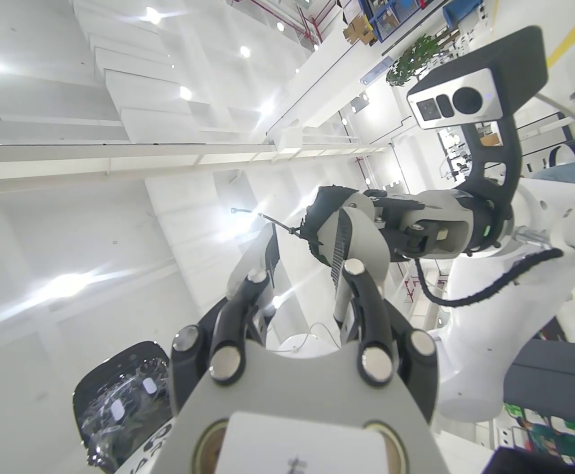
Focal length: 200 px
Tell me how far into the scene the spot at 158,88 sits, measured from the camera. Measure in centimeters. Approximately 374.5 cm.
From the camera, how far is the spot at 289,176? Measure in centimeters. I'd estimate 636.2 cm.
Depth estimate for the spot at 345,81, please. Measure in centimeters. The spot at 345,81 sits about 487.0 cm away.
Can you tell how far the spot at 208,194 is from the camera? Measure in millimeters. Its depth is about 4667 mm.
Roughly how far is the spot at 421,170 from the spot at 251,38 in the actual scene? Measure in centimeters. I get 620.3 cm.
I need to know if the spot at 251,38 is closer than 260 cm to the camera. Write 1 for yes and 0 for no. 0
